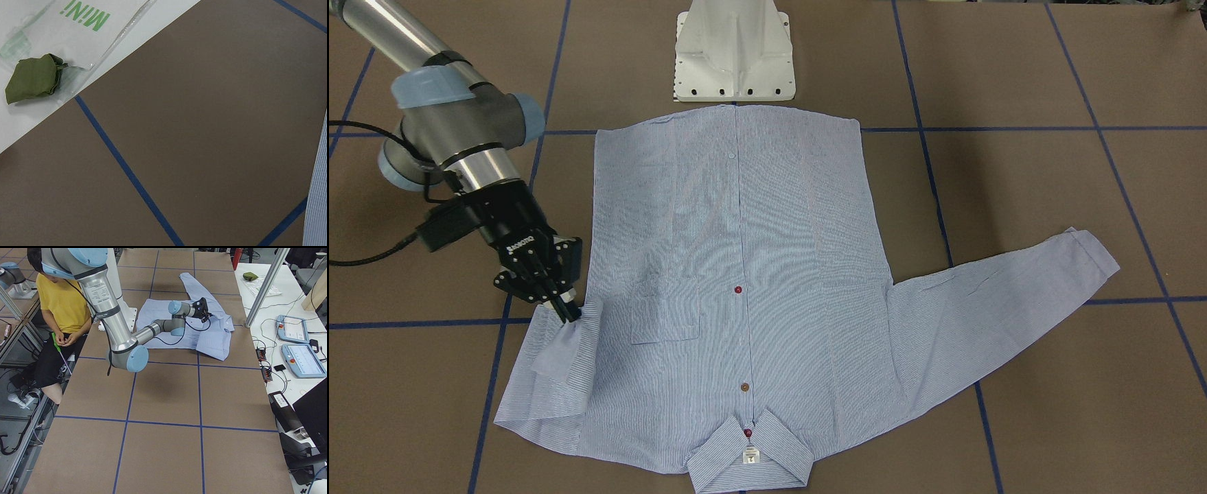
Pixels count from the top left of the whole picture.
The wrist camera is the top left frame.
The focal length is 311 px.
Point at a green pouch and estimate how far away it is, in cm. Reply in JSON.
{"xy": [34, 77], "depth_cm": 70.8}
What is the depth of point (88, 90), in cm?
57.6
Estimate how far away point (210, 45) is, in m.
0.568
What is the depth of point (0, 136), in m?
0.686
